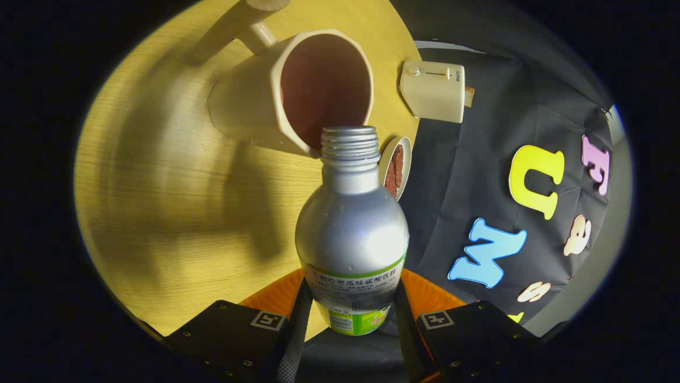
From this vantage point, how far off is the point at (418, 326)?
It's roughly 6.3 cm from the lens.
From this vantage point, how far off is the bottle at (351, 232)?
It's roughly 8.0 cm from the lens.
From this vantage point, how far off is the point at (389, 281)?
It's roughly 9.4 cm from the lens.
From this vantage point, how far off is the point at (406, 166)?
It's roughly 56.9 cm from the lens.
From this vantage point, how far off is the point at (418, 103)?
It's roughly 44.3 cm from the lens.
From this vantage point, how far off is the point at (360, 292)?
It's roughly 8.9 cm from the lens.
